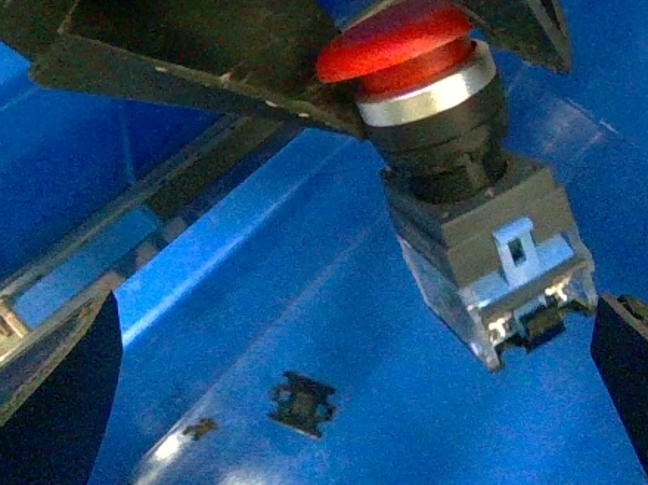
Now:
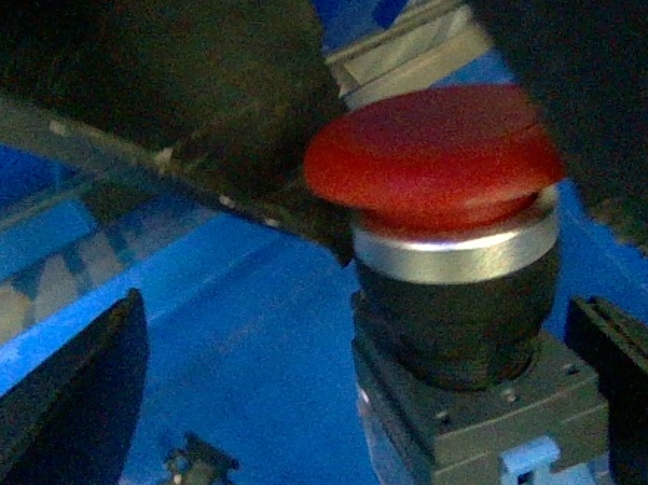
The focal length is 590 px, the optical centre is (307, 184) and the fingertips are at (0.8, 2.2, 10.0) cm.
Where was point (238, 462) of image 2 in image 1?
[333, 388]
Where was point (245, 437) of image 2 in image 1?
[336, 367]
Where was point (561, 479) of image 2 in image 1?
[545, 248]
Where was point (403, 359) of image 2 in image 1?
[418, 193]
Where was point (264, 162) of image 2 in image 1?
[290, 77]
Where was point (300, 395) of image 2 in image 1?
[377, 326]
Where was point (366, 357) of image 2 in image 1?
[396, 207]
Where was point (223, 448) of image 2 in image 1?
[319, 379]
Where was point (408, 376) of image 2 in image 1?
[422, 203]
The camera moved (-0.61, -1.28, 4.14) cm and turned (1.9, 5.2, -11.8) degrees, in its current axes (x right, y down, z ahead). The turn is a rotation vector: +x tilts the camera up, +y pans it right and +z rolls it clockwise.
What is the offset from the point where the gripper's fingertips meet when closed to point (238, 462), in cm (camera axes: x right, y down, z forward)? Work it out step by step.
In image 1: (333, 388)
Lens distortion: small
Corrected for the turn = (333, 388) rotated by (-1.9, -5.2, 11.8) degrees = (235, 406)
Shift in y = 406 - 462 = -56 px
Pixels from centre = 406 - 184 = 222 px
Depth = (focal length * move down - pixels from centre * move ahead) / shift = (590 * (-1.28) - 222 * 4.14) / (-56) = (-755.2 - 919.08) / (-56) = -1674.28 / (-56) = 29.9 cm
Right of the camera ≈ -3.5 cm
Down from the camera ≈ 14.2 cm
Offset = (right, down, depth) - fingertips = (-3.5, 14.2, 29.9) - (0.8, 2.2, 10.0) = (-4.3, 12.0, 19.9) cm
Would closing now pinch that exact spot? no
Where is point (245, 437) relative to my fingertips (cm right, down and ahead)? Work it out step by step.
In image 1: (336, 367)
Lens distortion: small
Corrected for the turn = (336, 367) rotated by (-1.9, -5.2, 11.8) degrees = (242, 386)
Shift in y = 386 - 437 = -51 px
Pixels from centre = 386 - 184 = 202 px
Depth = (focal length * move down - pixels from centre * move ahead) / shift = (590 * (-1.28) - 202 * 4.14) / (-51) = (-755.2 - 836.28) / (-51) = -1591.48 / (-51) = 31.2 cm
Right of the camera = (x - centre x) * depth / focal length = (245 - 307) * 31.2 / 590 = -3.3 cm
Down from the camera = (y - centre y) * depth / focal length = (437 - 184) * 31.2 / 590 = 13.4 cm
Offset = (right, down, depth) - fingertips = (-3.3, 13.4, 31.2) - (0.8, 2.2, 10.0) = (-4.1, 11.2, 21.2) cm
Would closing now pinch that exact spot? no
